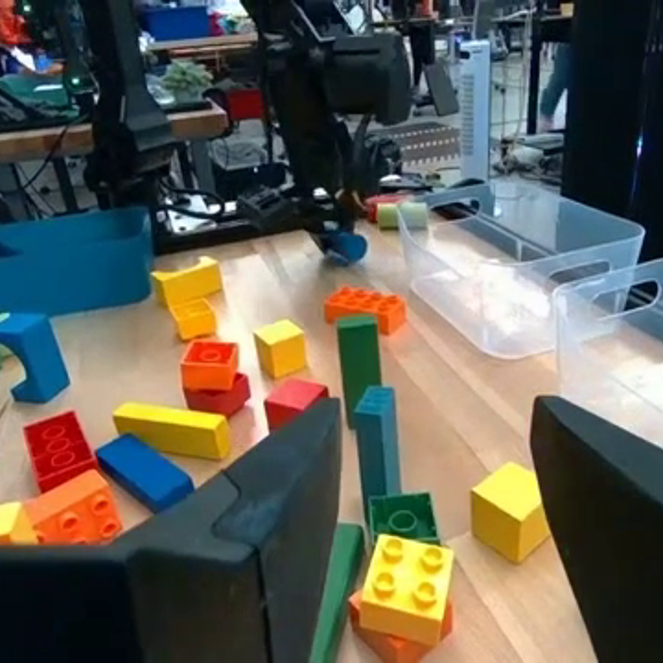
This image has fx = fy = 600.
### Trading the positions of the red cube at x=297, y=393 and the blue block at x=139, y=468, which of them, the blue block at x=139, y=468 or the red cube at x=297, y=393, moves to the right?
the blue block

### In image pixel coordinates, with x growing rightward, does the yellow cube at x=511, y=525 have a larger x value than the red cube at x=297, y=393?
yes

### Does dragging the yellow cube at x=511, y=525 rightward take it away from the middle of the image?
yes

